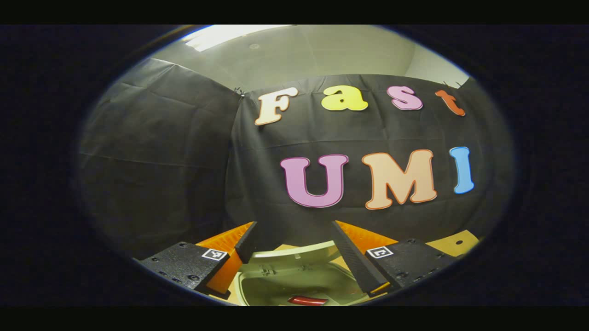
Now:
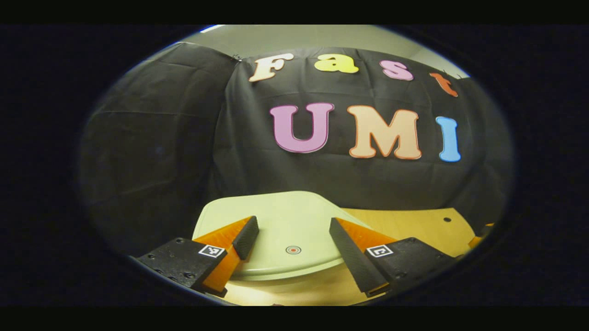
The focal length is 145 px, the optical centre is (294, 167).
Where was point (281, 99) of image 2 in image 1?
[292, 149]
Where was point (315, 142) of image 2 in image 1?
[331, 197]
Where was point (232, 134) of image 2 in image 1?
[243, 185]
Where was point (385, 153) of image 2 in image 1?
[402, 201]
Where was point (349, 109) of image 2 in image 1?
[364, 159]
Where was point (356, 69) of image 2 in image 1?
[365, 104]
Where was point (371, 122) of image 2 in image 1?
[387, 170]
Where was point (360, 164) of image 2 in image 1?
[376, 214]
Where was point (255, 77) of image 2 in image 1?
[260, 120]
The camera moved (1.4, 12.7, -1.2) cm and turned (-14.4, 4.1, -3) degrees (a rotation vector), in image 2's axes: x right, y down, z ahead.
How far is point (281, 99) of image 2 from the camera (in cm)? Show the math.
Same point in image 1: (292, 149)
Lens distortion: too large to triangulate
Estimated depth ≈ 66.6 cm
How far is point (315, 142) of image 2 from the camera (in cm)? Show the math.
Same point in image 1: (331, 197)
Lens distortion: too large to triangulate
Estimated depth ≈ 66.2 cm
